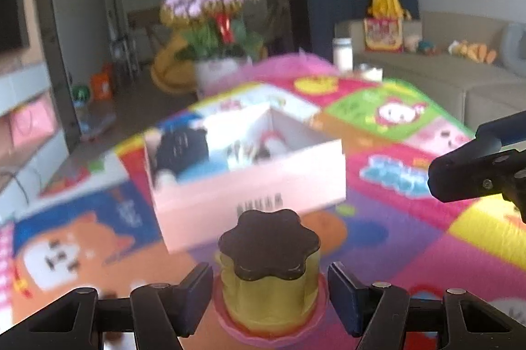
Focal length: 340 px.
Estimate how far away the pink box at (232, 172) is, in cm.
33.3
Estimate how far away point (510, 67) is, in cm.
134.4
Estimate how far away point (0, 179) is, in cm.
134.0
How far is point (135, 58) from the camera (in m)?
4.97
